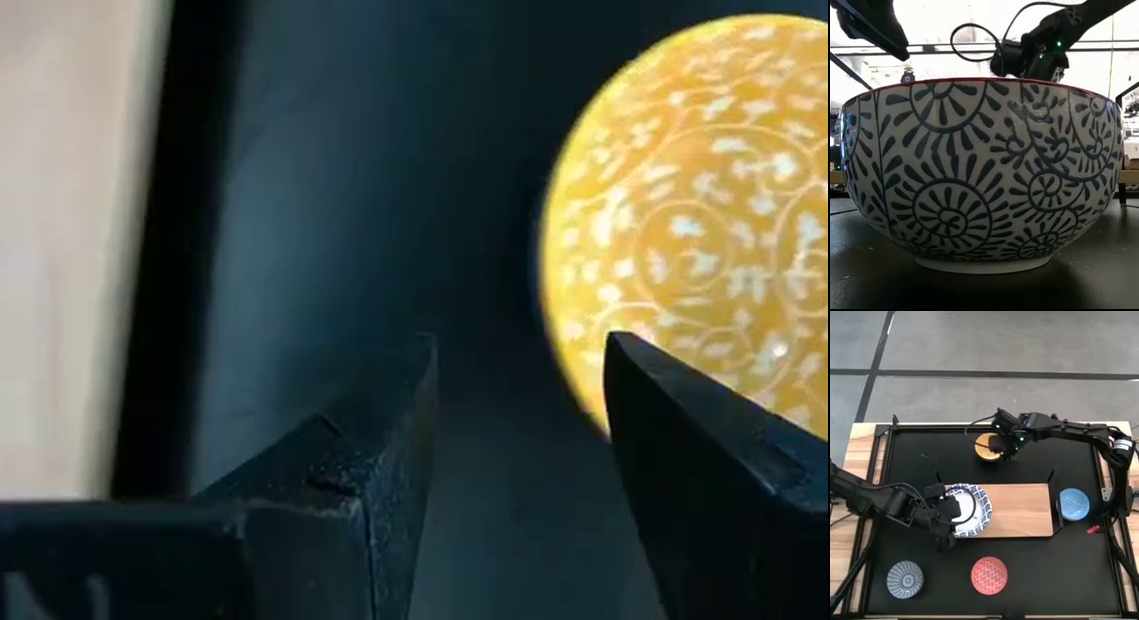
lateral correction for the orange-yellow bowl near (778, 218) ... Right.
